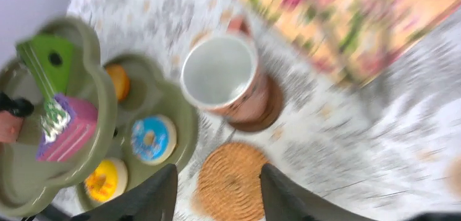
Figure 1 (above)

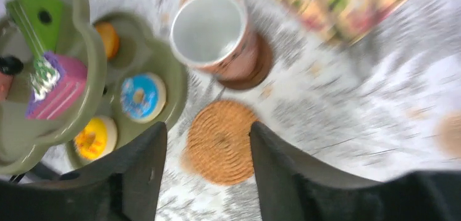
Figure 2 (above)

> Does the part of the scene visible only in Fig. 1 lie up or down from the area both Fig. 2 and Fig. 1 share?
up
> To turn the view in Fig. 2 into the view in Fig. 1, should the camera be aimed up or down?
up
